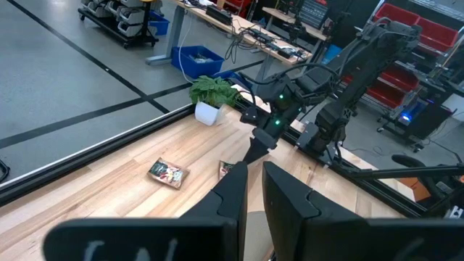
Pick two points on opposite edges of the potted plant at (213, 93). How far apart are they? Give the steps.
True size: about 12.5 cm
Opposite edges: (195, 112), (226, 81)
Size in pixels = sqrt((226 - 195)^2 + (112 - 81)^2) = 44 px
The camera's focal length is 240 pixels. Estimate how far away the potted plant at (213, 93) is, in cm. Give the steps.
Depth = focal length * true size / size in pixels = 240 * 12.5 / 44 = 68.2 cm
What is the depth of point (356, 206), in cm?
63.6
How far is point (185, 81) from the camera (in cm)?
274.8
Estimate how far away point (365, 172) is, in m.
0.695
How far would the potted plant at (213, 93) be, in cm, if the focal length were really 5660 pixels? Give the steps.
Depth = focal length * true size / size in pixels = 5660 * 12.5 / 44 = 1608.0 cm
